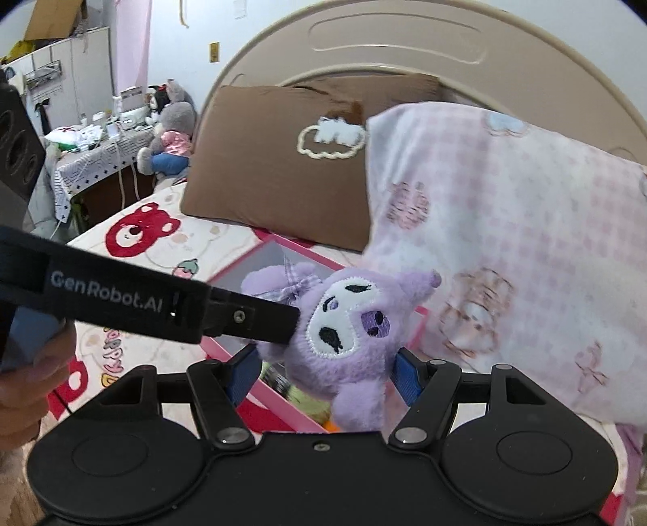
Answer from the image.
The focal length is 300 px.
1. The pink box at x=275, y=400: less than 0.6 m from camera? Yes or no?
Yes
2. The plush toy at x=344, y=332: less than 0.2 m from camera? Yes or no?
Yes
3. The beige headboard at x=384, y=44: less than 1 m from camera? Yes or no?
Yes
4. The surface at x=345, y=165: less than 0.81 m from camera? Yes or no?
Yes
